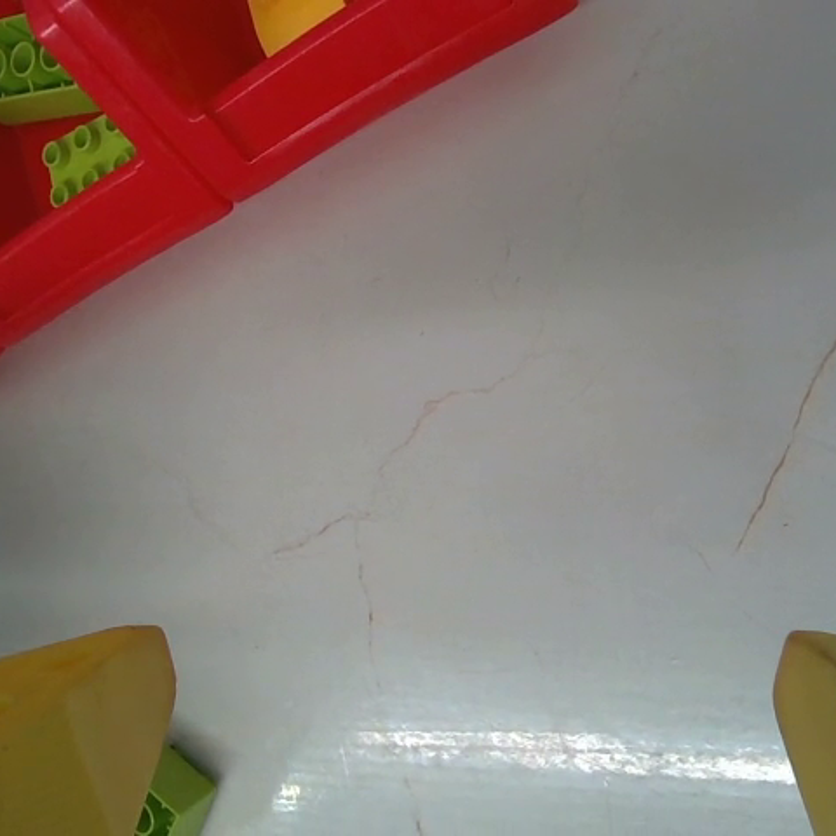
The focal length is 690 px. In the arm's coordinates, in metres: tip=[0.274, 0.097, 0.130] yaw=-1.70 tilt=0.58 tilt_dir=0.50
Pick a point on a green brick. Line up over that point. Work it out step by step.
Green brick: at (13, 82)
Where the gripper would land: (617, 529)
Error right in the picture ~ -0.231 m
Error up in the picture ~ 0.164 m
Picture right, in the arm's axes = (cos(yaw), sin(yaw)) = (cos(-1.70), sin(-1.70)) = (-0.129, -0.992)
Picture up, in the arm's axes = (-sin(yaw), cos(yaw)) = (0.992, -0.129)
Move = error right * picture right + error up * picture up = -0.231 * (-0.129, -0.992) + 0.164 * (0.992, -0.129) = (0.192, 0.208) m
New position = tip + move = (0.274, 0.097) + (0.192, 0.208) = (0.466, 0.305) m
Distance to move = sqrt(0.192**2 + 0.208**2) = 0.283 m
Lined up before moving (within 0.02 m)? 0.283 >= 0.02, so no
